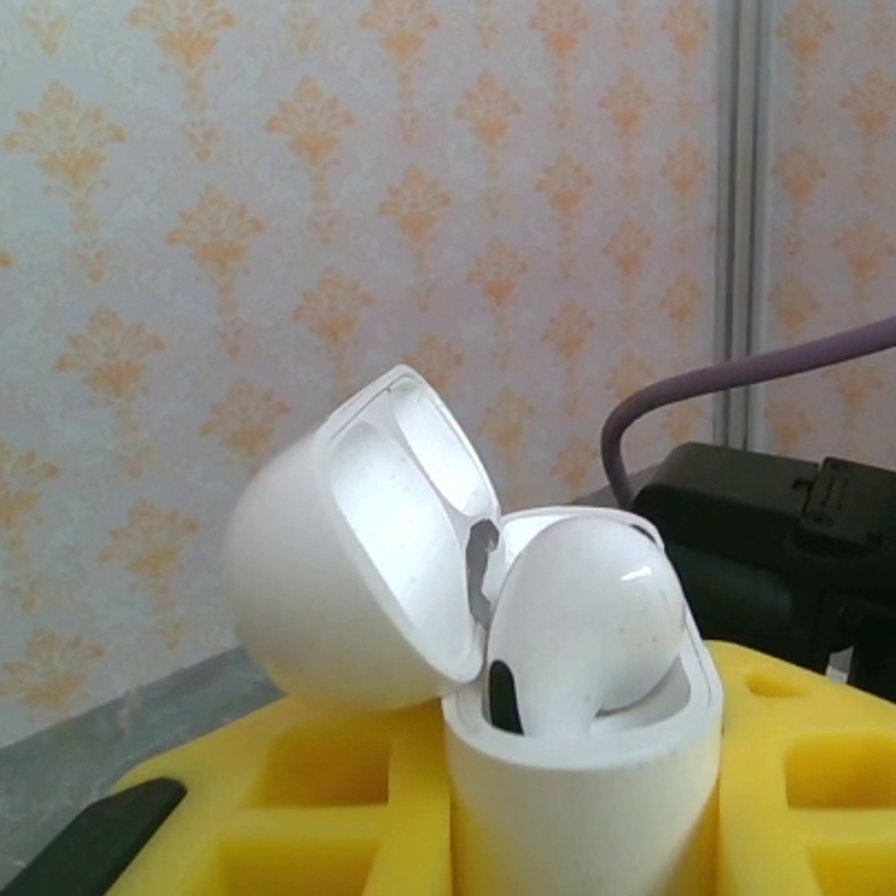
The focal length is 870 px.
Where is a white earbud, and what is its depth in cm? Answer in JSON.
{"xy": [592, 614], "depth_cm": 6.7}
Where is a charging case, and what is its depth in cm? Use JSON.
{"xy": [347, 532], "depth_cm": 5.9}
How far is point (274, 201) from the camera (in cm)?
55.7
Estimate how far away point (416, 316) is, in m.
0.645
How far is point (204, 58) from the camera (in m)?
0.510
